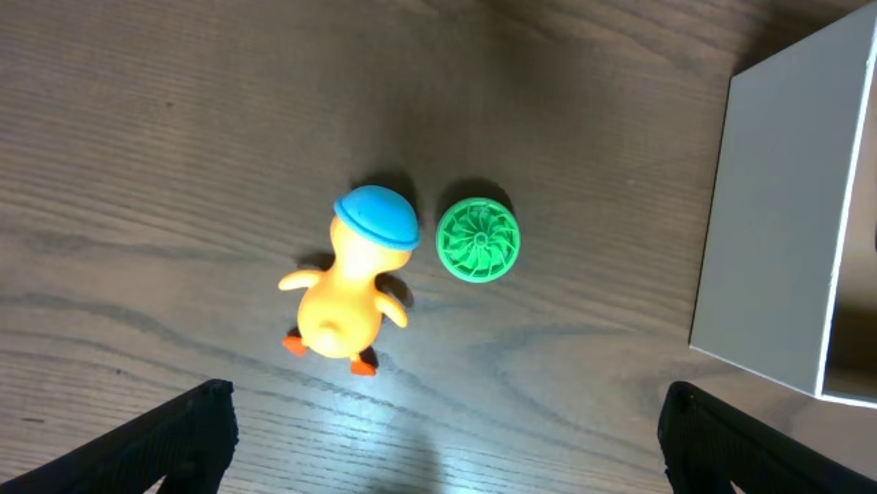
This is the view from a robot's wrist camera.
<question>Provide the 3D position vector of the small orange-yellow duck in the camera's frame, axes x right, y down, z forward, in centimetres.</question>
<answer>[-5.5, 3.3, 25.4]</answer>
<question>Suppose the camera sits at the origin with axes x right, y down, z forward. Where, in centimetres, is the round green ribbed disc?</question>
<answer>[2.3, -0.9, 26.9]</answer>
